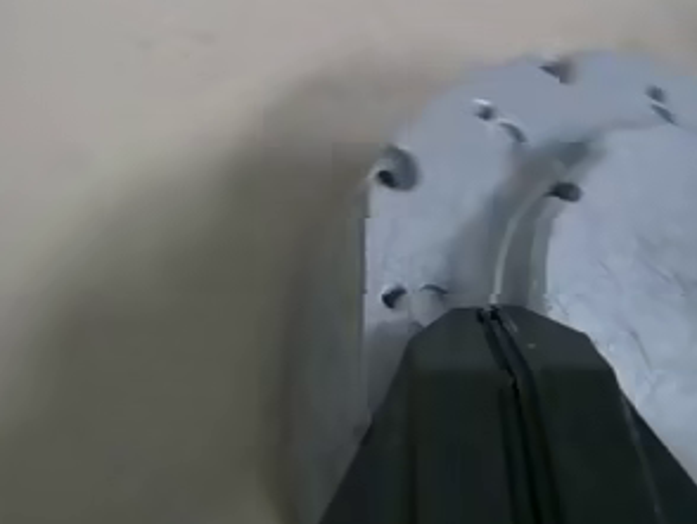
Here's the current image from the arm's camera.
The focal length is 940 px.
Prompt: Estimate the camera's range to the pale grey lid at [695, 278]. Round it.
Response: 11 cm

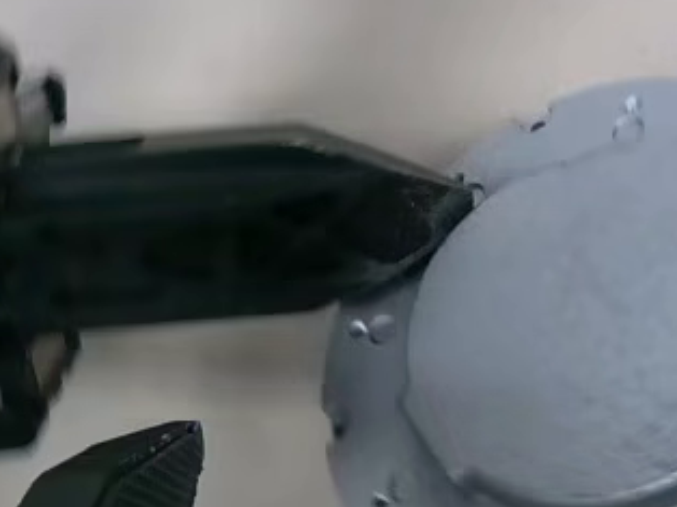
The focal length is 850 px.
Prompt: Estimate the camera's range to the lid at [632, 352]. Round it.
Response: 11 cm

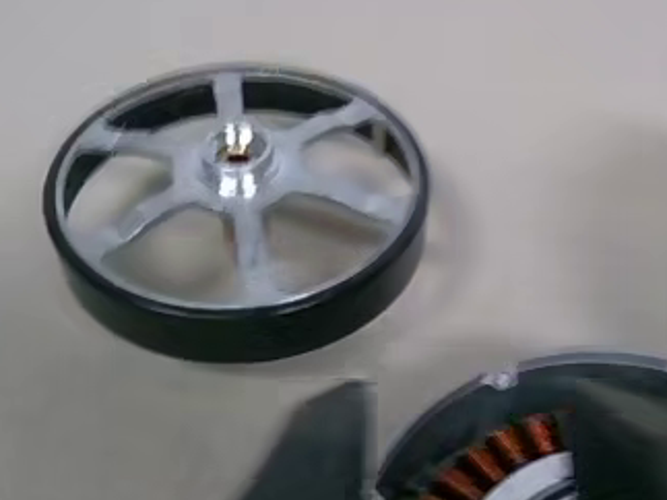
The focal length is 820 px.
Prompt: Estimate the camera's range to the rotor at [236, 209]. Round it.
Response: 17 cm

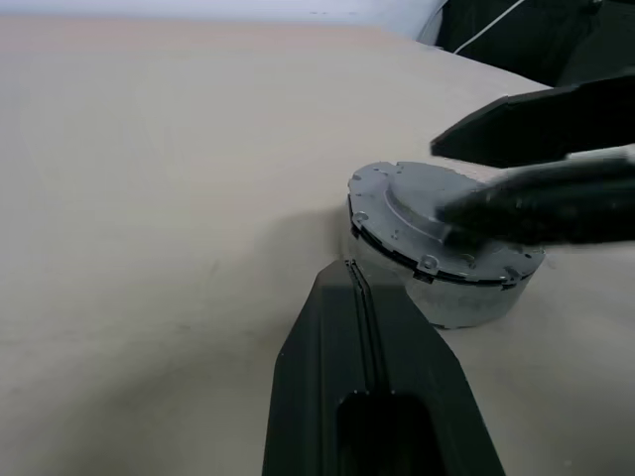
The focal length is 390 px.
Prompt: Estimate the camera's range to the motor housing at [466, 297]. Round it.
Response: 14 cm

